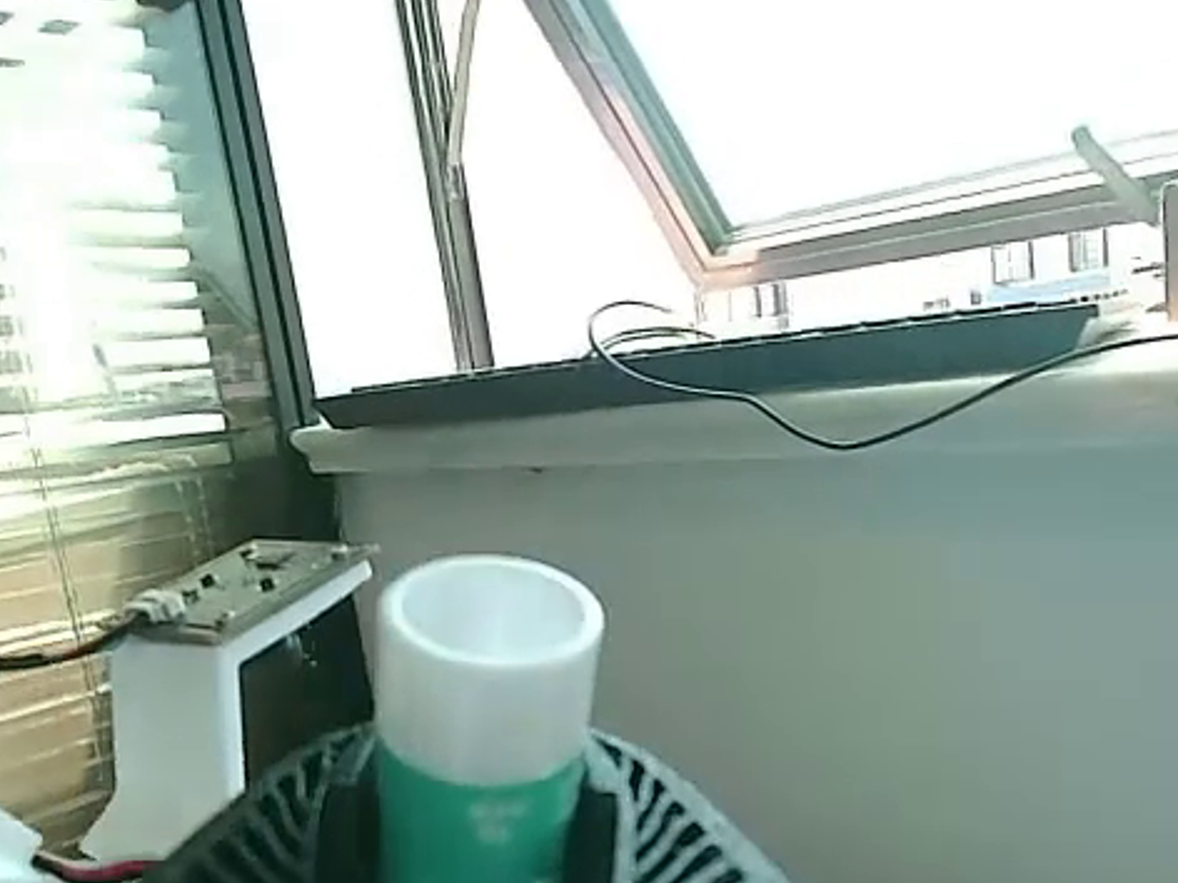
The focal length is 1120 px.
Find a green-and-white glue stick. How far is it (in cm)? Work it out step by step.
Location: (460, 717)
Edge pixels: (384, 847), (563, 848)
Apparent size = √((563 - 384)² + (848 - 847)²) = 179 px
Real size ≈ 1.8 cm
Distance = focal length × real size / apparent size = 1120 × 1.8 / 179 = 11.3 cm
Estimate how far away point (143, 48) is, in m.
0.728
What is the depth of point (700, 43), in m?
0.925
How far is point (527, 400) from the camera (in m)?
0.592
